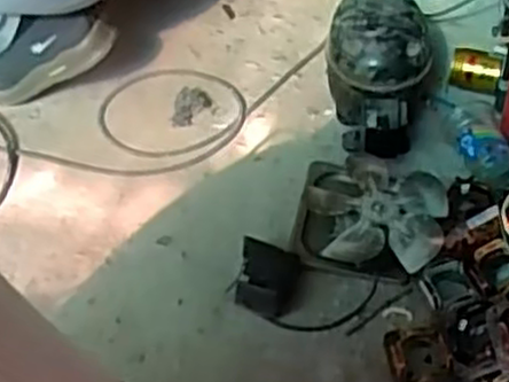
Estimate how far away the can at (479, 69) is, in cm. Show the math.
Edge pixels: (449, 66), (502, 76)
True size ≈ 8.7 cm
Size in pixels = √((502 - 449)² + (76 - 66)²) = 54 px
Focal length ≈ 830 px
Distance = focal length × true size / size in pixels = 830 × 8.7 / 54 = 133.7 cm
